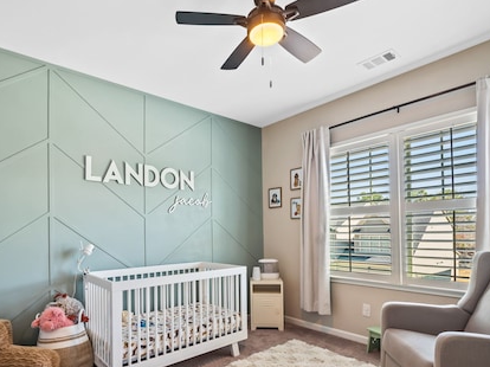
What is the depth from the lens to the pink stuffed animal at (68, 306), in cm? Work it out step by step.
Edge pixels: (54, 295), (88, 320)
Physical size parallel to the image plane ≈ 31.6 cm
Size in the image = √((88 − 54)² + (320 − 295)²) = 42 px
Focal length ≈ 310 px
Distance from the camera = focal length × physical size / size in the image = 310 × 31.6 / 42 = 233.2 cm
